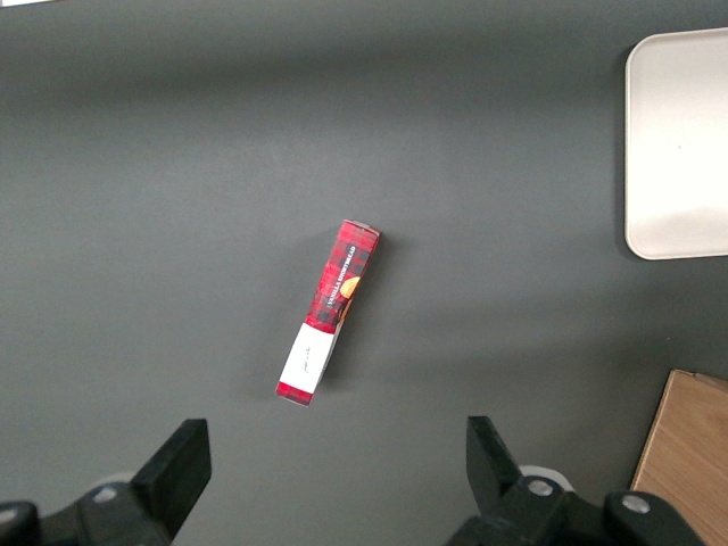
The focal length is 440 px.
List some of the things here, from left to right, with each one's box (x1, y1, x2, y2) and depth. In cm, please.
1. red and white box: [276, 221, 380, 406], 47.6 cm
2. white tray: [626, 28, 728, 259], 52.4 cm
3. brown wooden box: [632, 370, 728, 546], 51.6 cm

